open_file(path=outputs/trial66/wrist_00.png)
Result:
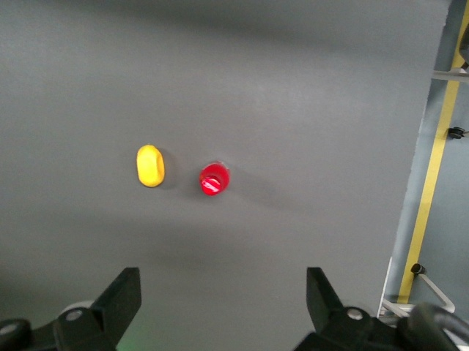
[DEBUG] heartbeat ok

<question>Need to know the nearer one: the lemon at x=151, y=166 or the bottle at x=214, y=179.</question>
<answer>the bottle</answer>
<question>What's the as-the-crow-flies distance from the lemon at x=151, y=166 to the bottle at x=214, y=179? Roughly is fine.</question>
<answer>7 inches</answer>
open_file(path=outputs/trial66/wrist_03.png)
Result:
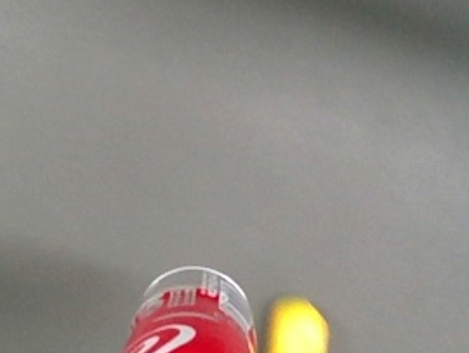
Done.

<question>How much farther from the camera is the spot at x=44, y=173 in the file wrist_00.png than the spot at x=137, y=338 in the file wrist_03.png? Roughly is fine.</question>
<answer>15 inches</answer>
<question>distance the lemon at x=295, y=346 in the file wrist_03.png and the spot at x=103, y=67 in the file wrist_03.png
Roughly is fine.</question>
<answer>11 inches</answer>
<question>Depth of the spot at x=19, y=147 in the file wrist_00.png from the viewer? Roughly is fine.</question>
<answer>22 inches</answer>
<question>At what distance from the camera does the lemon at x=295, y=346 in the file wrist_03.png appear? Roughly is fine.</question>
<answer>22 inches</answer>
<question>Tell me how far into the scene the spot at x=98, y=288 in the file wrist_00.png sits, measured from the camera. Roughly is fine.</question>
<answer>24 inches</answer>
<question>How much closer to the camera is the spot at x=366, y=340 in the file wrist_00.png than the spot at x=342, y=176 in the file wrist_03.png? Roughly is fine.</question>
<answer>20 inches</answer>
